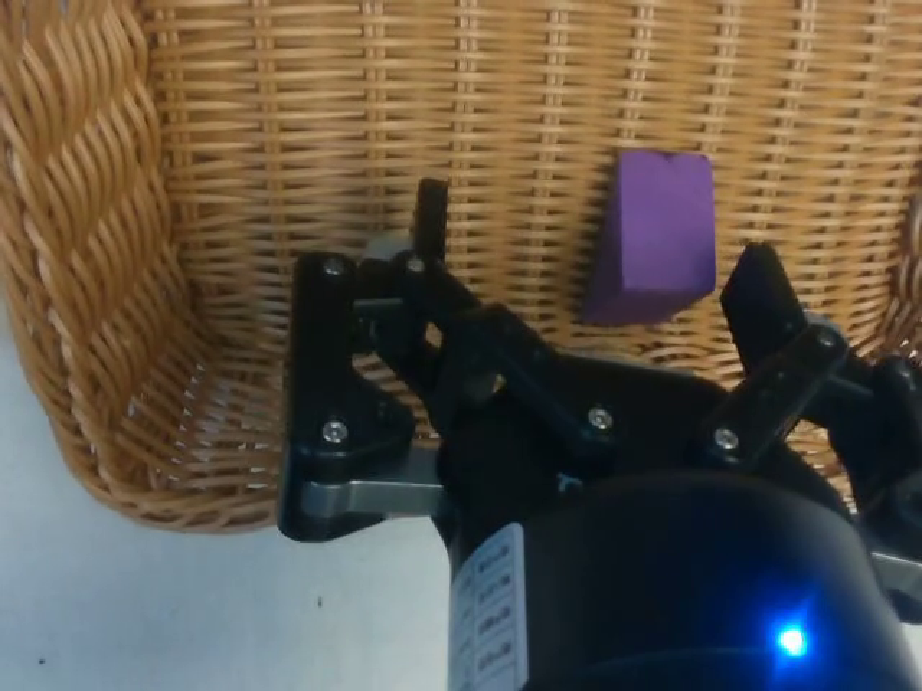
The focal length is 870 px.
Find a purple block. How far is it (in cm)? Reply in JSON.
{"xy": [657, 258], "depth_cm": 25.3}
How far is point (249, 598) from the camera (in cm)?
35.2
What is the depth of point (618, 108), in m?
0.26
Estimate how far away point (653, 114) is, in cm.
25.9
